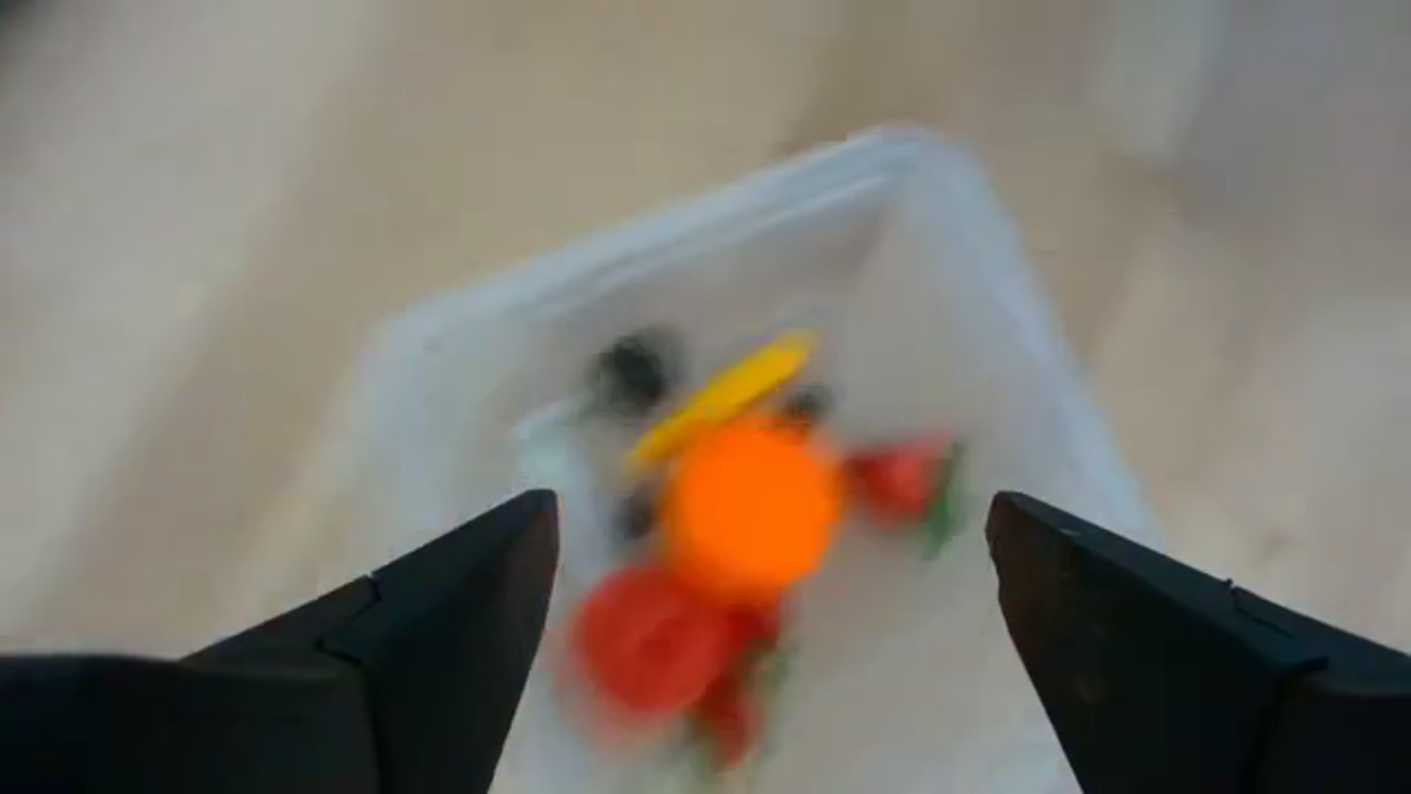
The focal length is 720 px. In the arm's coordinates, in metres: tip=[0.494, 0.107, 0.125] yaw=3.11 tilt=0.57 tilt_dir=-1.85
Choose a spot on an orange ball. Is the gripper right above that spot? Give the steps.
Orange ball: pixel (752, 497)
Spot straight below the gripper: (705, 538)
Gap right in the image: about 0.014 m
Gap up in the image: about 0.011 m
Image right, in the arm's axes = (cos(yaw), sin(yaw)) = (cos(3.11), sin(3.11)) = (-1.000, 0.032)
Image up, in the arm's axes = (-sin(yaw), cos(yaw)) = (-0.032, -1.000)
Move = gap right * image right + gap up * image up = 0.014 * (-1.000, 0.032) + 0.011 * (-0.032, -1.000) = (-0.014, -0.011) m
Target = tip + move = (0.494, 0.107) + (-0.014, -0.011) = (0.480, 0.096) m
Length of the move = sqrt((-0.014)^2 + (-0.011)^2) = 0.018 m
Lined up (within 0.02 m)? 0.018 < 0.02, so yes
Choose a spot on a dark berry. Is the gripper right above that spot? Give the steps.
Dark berry: pixel (640, 362)
Spot straight below the gripper: (705, 538)
Gap right in the image: about -0.017 m
Gap up in the image: about 0.053 m
Image right, in the arm's axes = (cos(yaw), sin(yaw)) = (cos(3.11), sin(3.11)) = (-1.000, 0.032)
Image up, in the arm's axes = (-sin(yaw), cos(yaw)) = (-0.032, -1.000)
Move = gap right * image right + gap up * image up = -0.017 * (-1.000, 0.032) + 0.053 * (-0.032, -1.000) = (0.015, -0.054) m
Target = tip + move = (0.494, 0.107) + (0.015, -0.054) = (0.509, 0.053) m
Length of the move = sqrt(0.015^2 + (-0.054)^2) = 0.056 m
Lined up (within 0.02 m)? 0.056 >= 0.02, so no
